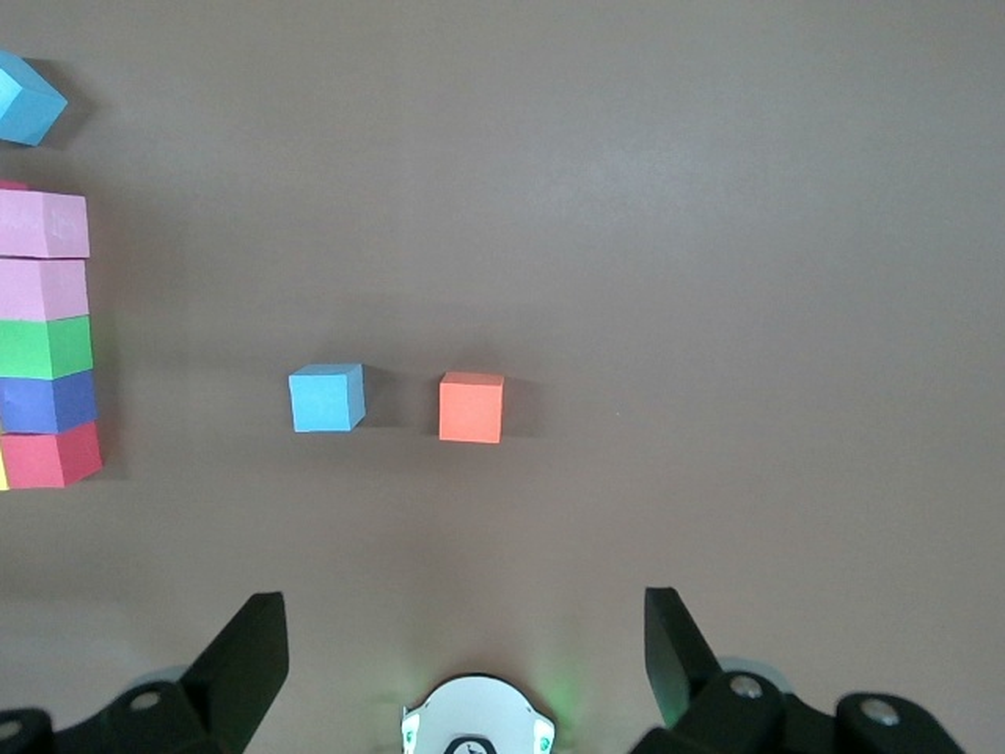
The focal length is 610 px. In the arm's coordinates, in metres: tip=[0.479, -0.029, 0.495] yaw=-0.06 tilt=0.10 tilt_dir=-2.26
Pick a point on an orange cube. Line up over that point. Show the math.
Orange cube: at (468, 396)
Spot straight below the gripper: (519, 343)
Gap right in the image ≈ -0.048 m
Gap up in the image ≈ -0.046 m
Image right, in the arm's axes = (cos(yaw), sin(yaw)) = (cos(-0.06), sin(-0.06)) = (0.998, -0.060)
Image up, in the arm's axes = (-sin(yaw), cos(yaw)) = (0.060, 0.998)
Move = gap right · image right + gap up · image up = -0.048 · (0.998, -0.060) + (-0.046) · (0.060, 0.998) = (-0.051, -0.043) m
Target = tip + move = (0.479, -0.029) + (-0.051, -0.043) = (0.428, -0.072) m
Length of the move = √((-0.051)² + (-0.043)²) = 0.067 m
Lined up to begin with (within 0.02 m)? 0.067 ≥ 0.02, so no
